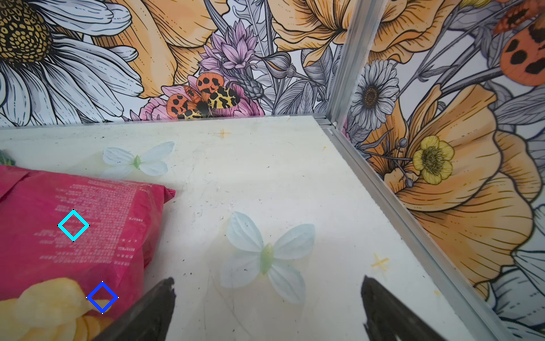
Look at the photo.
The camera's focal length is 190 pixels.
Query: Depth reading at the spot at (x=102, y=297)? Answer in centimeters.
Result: Approximately 12.7 cm.
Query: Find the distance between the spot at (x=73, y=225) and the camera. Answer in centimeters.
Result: 14.4 cm.
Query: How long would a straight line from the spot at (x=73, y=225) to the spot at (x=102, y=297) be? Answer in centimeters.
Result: Just about 5.8 cm.
